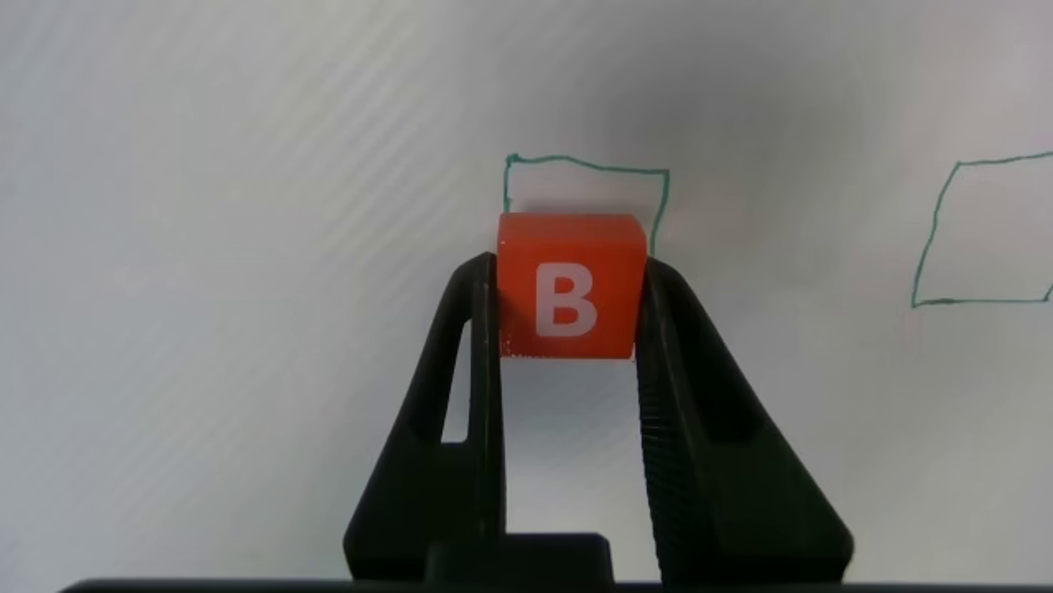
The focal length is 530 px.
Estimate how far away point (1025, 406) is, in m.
0.160
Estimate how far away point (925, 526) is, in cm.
18.1
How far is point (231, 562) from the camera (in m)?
0.186
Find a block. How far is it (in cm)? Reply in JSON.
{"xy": [571, 256], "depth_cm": 10.9}
